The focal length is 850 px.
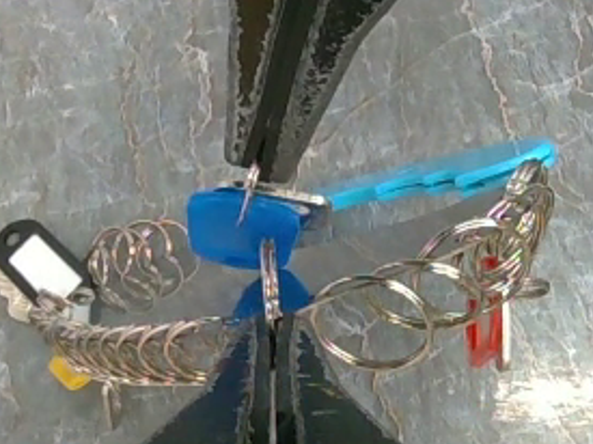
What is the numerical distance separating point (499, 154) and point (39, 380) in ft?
0.574

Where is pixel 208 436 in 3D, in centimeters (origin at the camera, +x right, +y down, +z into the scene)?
(-1.0, 2.4, 9.3)

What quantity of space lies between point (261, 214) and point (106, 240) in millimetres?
168

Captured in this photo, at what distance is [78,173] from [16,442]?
3.97 inches

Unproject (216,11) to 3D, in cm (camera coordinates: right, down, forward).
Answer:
(-3.2, -8.4, 34.0)

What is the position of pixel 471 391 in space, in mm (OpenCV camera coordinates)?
(55, 54, 269)

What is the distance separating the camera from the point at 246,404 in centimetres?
10.3

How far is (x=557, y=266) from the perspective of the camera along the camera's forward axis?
28.1cm

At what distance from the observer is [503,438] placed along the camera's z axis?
0.262m

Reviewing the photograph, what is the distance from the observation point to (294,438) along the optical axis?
0.094m

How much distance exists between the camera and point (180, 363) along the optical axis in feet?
0.587

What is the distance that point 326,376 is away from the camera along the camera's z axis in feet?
0.382

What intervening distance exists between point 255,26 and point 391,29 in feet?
0.722

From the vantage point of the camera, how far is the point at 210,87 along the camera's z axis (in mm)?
327

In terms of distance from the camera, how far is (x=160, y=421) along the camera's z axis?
279mm

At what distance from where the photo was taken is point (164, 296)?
29.5 cm

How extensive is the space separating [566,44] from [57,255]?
20.1 cm

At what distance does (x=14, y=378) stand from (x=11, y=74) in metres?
0.127
